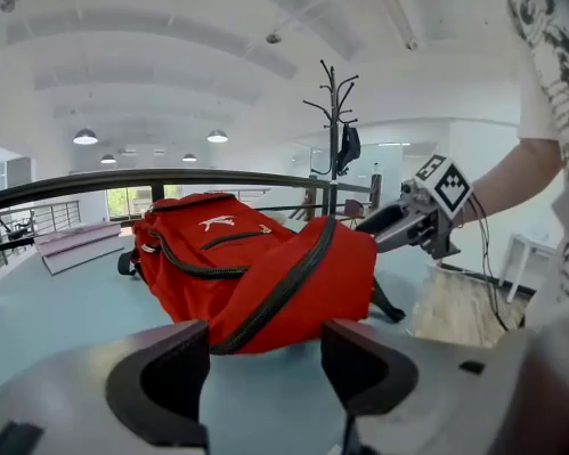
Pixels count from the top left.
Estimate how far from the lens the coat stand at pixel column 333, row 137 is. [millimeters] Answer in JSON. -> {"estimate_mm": 1023}
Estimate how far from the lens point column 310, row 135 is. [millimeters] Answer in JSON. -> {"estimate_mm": 3768}
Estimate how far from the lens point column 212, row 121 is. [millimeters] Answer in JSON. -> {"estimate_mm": 4962}
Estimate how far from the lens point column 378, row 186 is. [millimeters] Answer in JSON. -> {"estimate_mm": 2881}
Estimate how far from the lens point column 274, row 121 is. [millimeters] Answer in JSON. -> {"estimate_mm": 4188}
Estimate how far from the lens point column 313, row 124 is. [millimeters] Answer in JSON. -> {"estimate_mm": 3504}
